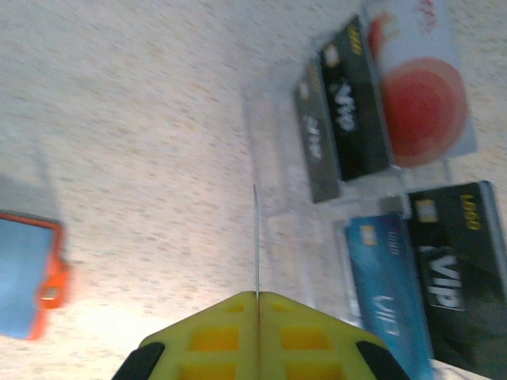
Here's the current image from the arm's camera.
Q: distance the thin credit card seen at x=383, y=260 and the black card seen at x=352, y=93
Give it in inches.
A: 3.7 in
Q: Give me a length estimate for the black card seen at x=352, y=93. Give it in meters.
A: 0.083 m
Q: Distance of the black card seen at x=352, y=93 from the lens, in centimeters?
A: 17.2 cm
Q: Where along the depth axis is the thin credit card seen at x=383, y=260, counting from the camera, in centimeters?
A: 16.6 cm
